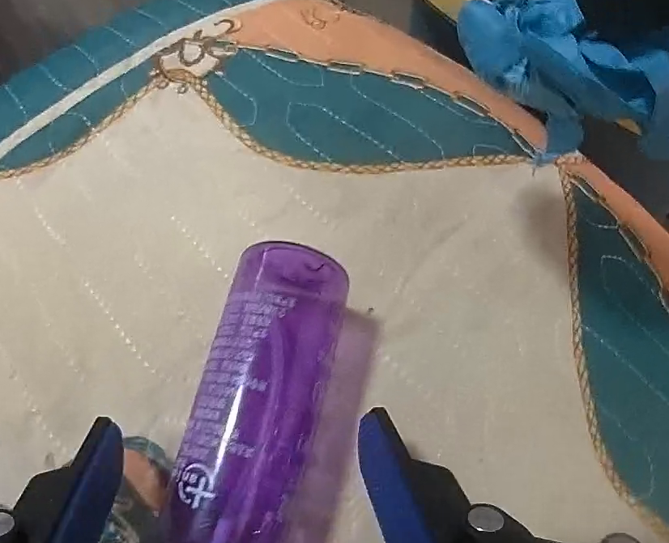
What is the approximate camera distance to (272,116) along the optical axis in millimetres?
190

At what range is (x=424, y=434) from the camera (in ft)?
0.45

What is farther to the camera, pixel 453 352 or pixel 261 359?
pixel 453 352

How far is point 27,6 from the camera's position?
66.6 cm

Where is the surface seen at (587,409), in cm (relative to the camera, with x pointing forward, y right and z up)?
(14.0, 8.2, -4.2)

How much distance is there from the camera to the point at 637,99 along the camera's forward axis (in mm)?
97

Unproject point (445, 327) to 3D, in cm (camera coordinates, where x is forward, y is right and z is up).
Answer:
(15.3, 3.5, -1.7)

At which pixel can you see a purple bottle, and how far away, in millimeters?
[259,429], 107 millimeters

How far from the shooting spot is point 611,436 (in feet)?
0.45

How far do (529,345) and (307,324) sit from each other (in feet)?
0.25

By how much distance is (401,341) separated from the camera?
0.15m

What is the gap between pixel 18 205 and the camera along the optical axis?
0.527ft

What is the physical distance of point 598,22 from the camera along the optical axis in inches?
3.73

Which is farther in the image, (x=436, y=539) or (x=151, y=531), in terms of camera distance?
(x=151, y=531)

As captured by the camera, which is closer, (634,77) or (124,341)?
(634,77)

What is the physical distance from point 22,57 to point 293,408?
733mm

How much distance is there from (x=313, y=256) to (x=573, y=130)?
0.08 meters

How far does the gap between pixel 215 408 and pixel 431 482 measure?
52mm
